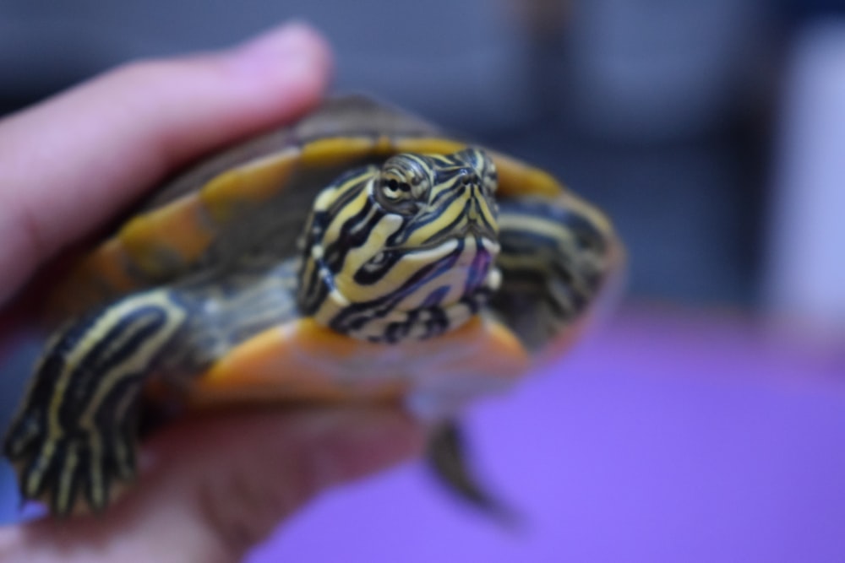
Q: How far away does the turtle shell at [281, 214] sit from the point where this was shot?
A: Around 0.184 meters
